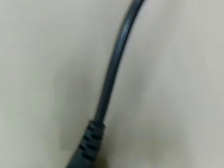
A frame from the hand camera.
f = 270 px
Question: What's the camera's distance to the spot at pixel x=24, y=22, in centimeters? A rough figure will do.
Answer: Around 17cm

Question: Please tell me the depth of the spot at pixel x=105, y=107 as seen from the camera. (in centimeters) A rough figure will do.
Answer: Around 17cm

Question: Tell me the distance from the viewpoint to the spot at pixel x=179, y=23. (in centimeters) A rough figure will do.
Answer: Around 18cm

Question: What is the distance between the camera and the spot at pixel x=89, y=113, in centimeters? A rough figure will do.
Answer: Around 18cm

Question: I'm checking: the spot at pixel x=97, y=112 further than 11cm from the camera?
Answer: Yes

